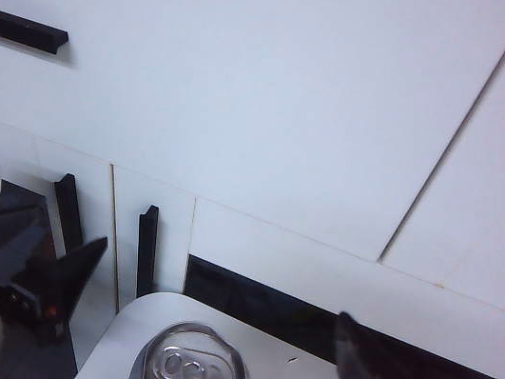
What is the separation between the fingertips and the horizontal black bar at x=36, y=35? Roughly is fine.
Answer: about 8 in
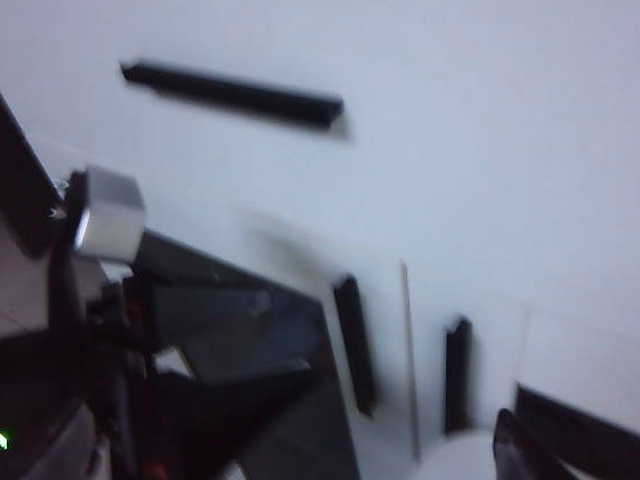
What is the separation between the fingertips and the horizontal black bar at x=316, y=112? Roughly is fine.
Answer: about 6 in
